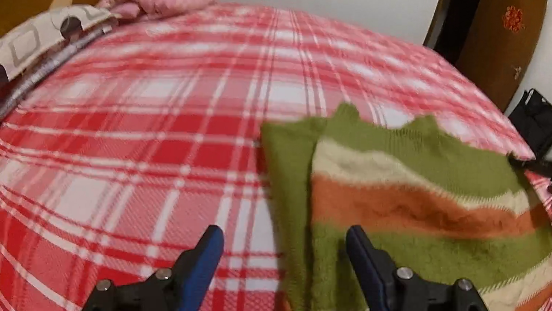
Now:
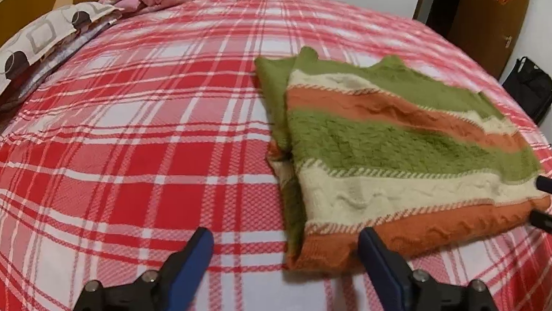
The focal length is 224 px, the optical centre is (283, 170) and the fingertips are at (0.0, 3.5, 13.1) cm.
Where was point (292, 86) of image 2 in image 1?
[316, 183]
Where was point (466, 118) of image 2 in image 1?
[505, 206]
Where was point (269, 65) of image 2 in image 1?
[280, 136]
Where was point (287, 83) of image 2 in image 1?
[310, 175]
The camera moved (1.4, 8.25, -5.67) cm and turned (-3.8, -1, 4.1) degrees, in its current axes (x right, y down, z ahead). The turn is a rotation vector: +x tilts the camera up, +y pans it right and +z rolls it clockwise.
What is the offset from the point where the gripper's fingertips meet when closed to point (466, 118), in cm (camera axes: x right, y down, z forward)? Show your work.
Match in image 1: (505, 206)
Lens distortion: too large to triangulate
Depth: about 20.4 cm
Right of the camera: about 22.8 cm
Down from the camera: about -6.5 cm
Offset = (right, down, depth) - fingertips = (22.8, -6.5, 20.4) - (0.0, 3.5, 13.1) = (22.8, -10.0, 7.3) cm
Would the fingertips close on that exact spot? no
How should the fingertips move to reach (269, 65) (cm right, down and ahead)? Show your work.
Match in image 1: (280, 136)
Lens distortion: too large to triangulate
Depth: about 23.2 cm
Right of the camera: about -1.6 cm
Down from the camera: about -11.8 cm
Offset = (right, down, depth) - fingertips = (-1.6, -11.8, 23.2) - (0.0, 3.5, 13.1) = (-1.6, -15.3, 10.1) cm
Would the fingertips close on that exact spot? no
